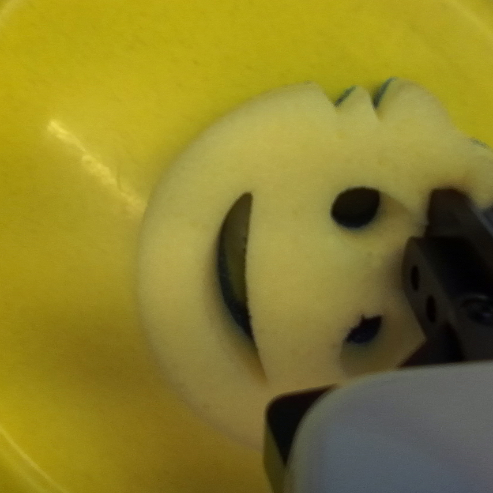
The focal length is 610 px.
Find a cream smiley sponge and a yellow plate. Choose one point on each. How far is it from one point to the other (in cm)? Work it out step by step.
Cream smiley sponge: at (288, 204), depth ≈ 16.4 cm
Yellow plate: at (88, 29), depth ≈ 18.7 cm
Difference across the image ≈ 8.0 cm
Depth difference = 18.7 - 16.4 = 2.3 cm
Straight-line distance = √(difference across the image² + depth difference²) = √(8.0² + 2.3²) = 8.3 cm
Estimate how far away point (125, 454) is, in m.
0.22
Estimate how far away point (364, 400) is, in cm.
7.5
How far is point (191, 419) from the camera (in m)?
0.22
